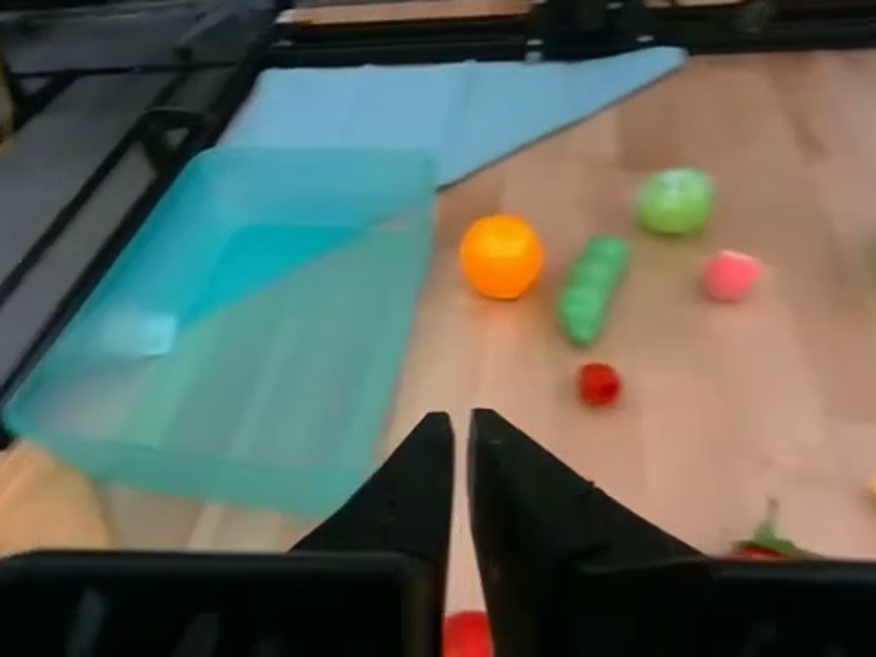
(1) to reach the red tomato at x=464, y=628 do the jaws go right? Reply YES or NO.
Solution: YES
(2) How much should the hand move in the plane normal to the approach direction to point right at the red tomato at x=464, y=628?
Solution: right: 13 mm, down: 142 mm
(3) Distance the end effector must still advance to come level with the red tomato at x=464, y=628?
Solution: about 91 mm
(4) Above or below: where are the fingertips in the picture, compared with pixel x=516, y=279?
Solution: below
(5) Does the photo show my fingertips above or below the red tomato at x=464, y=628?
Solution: above
